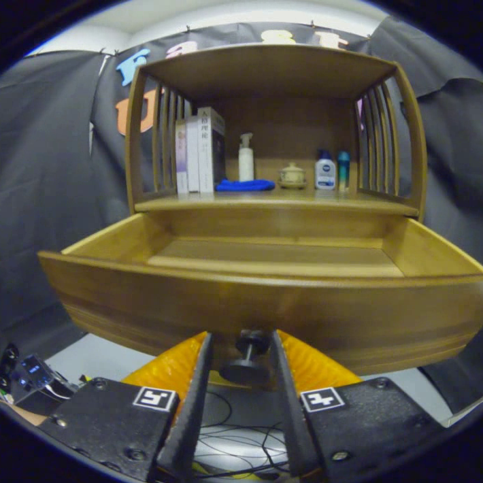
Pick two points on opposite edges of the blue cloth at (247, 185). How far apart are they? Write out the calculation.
True span: about 14.8 cm
Edges: (217, 185), (274, 186)
Span in the image = sqrt((274 - 217)^2 + (186 - 185)^2) = 57 px
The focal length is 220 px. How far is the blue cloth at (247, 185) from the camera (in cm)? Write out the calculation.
Distance from the camera = focal length * true span / span in the image = 220 * 14.8 / 57 = 57.1 cm
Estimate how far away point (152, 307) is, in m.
0.157
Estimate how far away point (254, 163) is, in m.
0.643
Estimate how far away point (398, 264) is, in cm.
34.8
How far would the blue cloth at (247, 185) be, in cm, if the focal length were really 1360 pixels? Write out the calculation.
Distance from the camera = focal length * true span / span in the image = 1360 * 14.8 / 57 = 353.1 cm
